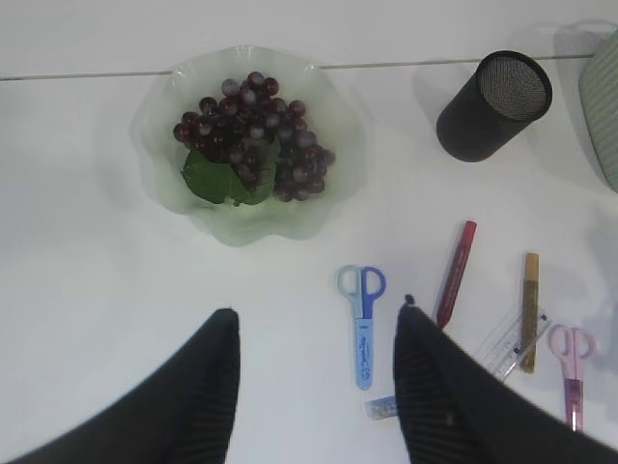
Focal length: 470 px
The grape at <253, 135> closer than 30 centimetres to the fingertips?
no

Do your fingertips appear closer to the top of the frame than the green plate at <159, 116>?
No.

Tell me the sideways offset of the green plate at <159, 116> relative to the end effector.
15.3 centimetres to the left, approximately.

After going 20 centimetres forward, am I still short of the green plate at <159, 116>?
yes

